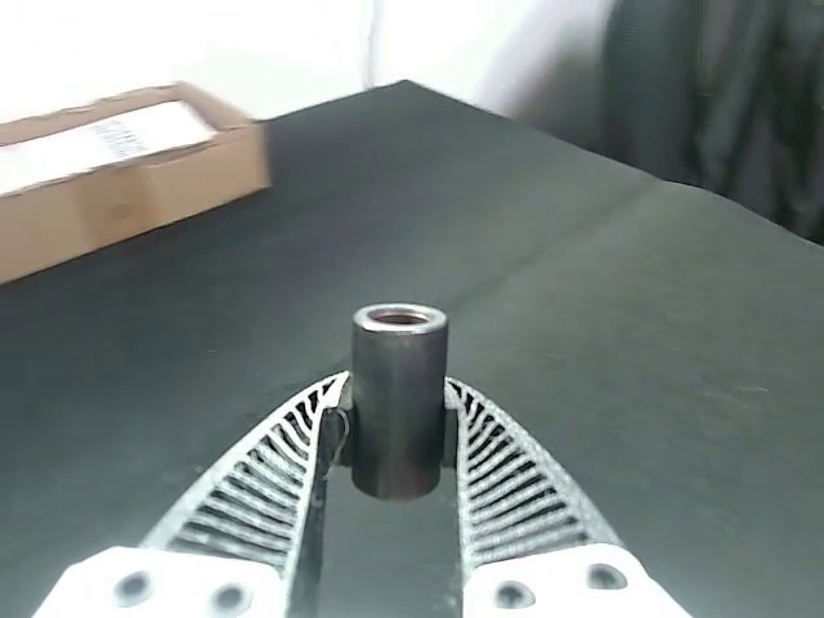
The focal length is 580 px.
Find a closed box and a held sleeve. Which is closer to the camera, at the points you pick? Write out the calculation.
Closed box: at (130, 179), depth ≈ 35.8 cm
Held sleeve: at (399, 386), depth ≈ 11.8 cm
Comparison: 11.8 < 35.8
Closer: held sleeve
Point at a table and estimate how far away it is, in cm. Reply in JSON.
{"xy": [618, 335], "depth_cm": 31.7}
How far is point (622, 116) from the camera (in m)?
0.616
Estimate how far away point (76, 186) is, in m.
0.338
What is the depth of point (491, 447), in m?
0.110
